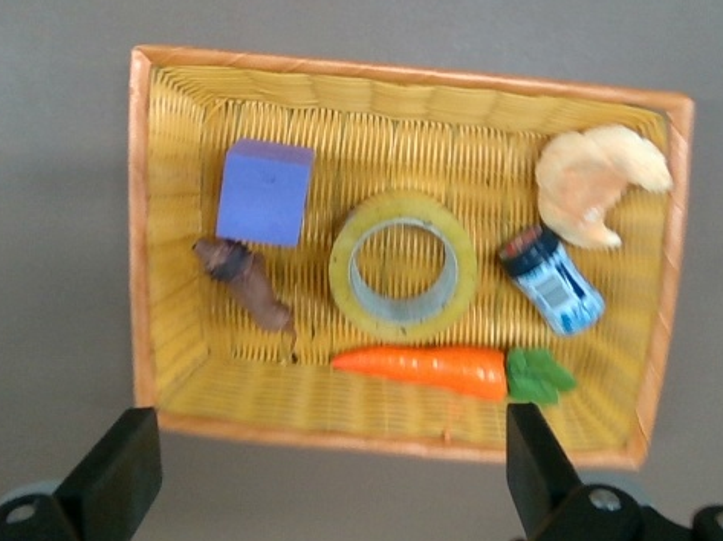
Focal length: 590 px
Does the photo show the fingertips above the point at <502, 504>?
Yes
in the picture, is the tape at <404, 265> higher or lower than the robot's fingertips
Higher
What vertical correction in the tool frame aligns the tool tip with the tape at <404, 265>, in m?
0.03 m down
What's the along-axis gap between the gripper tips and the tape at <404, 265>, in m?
0.32 m
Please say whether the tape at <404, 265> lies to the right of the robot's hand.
Yes
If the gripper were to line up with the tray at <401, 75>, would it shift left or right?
Right
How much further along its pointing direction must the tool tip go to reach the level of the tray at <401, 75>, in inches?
10 in
